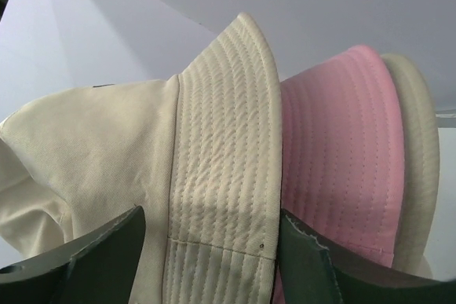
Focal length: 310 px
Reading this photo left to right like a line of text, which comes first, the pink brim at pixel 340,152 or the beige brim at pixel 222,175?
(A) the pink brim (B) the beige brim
(B) the beige brim
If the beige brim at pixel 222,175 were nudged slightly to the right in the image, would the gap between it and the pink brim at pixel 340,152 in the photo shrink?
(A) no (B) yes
(B) yes
